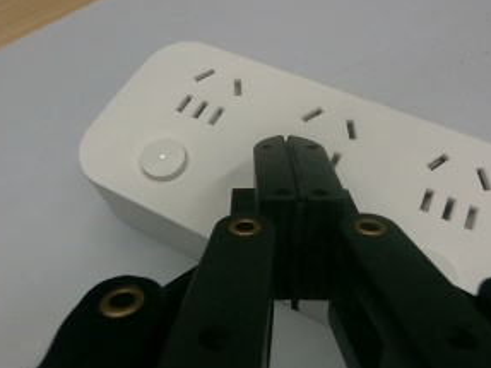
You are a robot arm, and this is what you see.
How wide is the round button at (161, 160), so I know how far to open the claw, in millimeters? 14
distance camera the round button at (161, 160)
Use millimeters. 118
